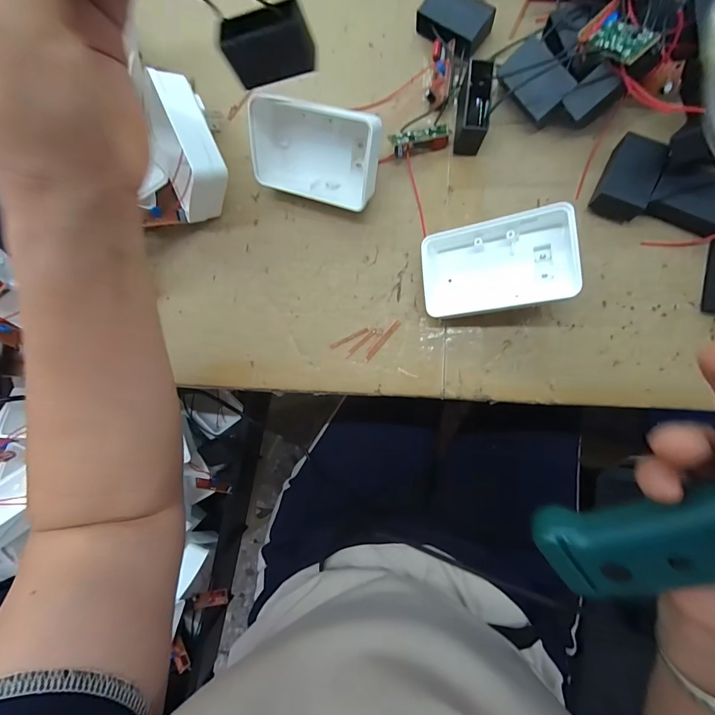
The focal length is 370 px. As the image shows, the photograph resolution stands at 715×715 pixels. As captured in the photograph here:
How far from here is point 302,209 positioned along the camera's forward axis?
28.6 centimetres

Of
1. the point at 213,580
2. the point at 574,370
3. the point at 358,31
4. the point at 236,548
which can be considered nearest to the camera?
the point at 574,370

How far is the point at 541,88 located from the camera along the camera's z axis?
24.8 centimetres

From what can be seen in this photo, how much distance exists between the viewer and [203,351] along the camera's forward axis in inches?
11.42

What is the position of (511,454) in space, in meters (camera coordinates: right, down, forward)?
(0.178, 0.112, 0.424)

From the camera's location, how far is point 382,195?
276mm

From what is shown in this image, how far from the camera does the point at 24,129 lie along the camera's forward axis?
0.408 ft

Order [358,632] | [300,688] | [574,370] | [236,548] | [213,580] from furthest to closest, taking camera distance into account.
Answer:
[236,548] > [213,580] > [574,370] > [358,632] > [300,688]

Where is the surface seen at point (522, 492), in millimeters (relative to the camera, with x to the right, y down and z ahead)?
(183, 150, 408)

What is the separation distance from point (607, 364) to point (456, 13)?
0.874ft

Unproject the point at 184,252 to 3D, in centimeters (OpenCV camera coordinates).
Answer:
(-14.1, -8.5, 29.8)

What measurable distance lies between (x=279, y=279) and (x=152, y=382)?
0.389 feet

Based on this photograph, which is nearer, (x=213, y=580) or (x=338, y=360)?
(x=338, y=360)

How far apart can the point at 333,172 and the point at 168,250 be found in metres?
0.149

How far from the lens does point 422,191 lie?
0.272 m

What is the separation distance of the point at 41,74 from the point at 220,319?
17.9 centimetres

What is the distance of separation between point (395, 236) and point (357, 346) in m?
0.087

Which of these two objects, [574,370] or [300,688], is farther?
[574,370]

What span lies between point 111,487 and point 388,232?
0.797ft

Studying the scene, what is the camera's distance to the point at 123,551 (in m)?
0.204

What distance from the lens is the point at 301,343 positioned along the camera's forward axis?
0.913 feet

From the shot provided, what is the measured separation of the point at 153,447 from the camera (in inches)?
8.91
